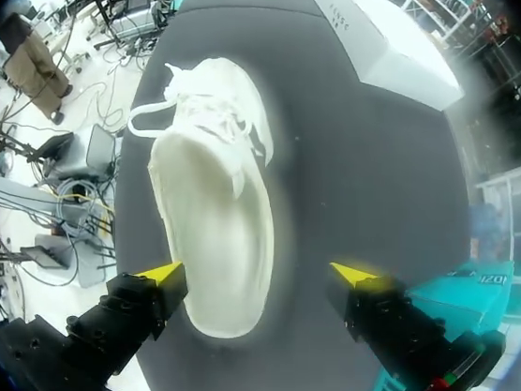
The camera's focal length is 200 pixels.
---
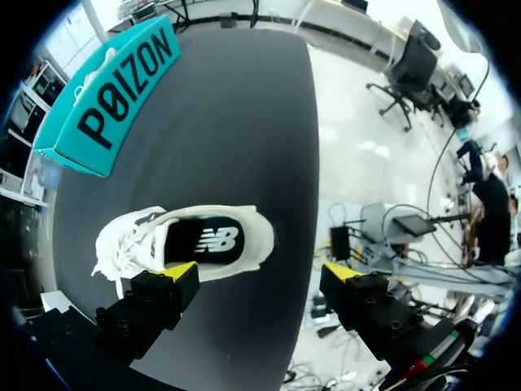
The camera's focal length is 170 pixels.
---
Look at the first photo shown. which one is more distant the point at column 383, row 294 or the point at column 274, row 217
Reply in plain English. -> The point at column 274, row 217 is more distant.
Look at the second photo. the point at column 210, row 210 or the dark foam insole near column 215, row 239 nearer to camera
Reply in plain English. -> The point at column 210, row 210 is nearer.
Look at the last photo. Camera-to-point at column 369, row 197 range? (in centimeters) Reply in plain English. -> I'd say 107.7 centimeters.
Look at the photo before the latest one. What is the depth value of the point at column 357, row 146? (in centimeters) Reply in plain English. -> Depth: 25.5 centimeters.
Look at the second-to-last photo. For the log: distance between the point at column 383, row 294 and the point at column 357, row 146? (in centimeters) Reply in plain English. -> 23.8 centimeters or so.
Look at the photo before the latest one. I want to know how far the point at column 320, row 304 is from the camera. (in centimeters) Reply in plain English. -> Roughly 21.2 centimeters from the viewpoint.
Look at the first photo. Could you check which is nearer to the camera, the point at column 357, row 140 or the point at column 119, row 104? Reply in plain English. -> The point at column 357, row 140 is closest.
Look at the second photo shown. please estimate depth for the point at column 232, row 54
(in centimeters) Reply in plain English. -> It's 32.7 centimeters away.
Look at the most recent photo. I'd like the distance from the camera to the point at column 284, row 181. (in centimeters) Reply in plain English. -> I'd estimate 26.6 centimeters.
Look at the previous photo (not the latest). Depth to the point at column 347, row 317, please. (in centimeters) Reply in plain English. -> It's about 7.3 centimeters away.
